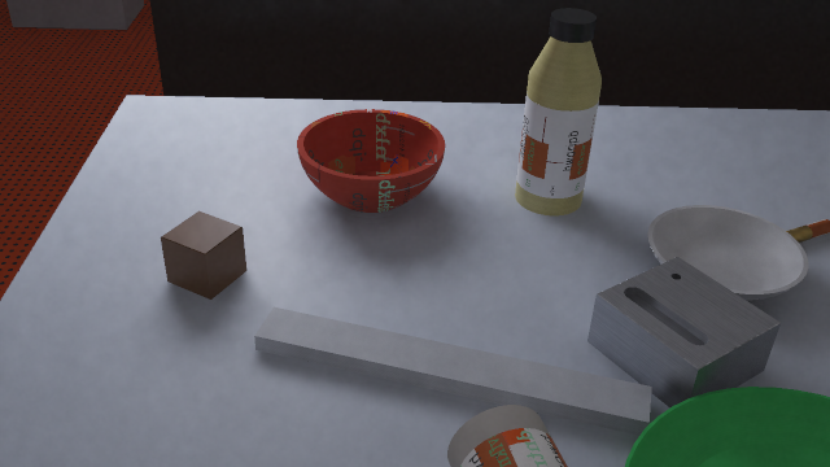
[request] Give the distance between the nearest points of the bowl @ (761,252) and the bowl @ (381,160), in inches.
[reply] 5.9
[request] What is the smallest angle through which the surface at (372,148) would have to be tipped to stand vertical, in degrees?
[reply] 37
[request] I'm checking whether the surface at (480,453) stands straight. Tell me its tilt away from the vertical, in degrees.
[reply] 48
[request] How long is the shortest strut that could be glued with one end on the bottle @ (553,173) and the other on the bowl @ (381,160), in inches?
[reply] 2.2
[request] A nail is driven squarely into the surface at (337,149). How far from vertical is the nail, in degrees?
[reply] 56
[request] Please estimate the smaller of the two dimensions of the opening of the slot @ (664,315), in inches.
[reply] 0.5
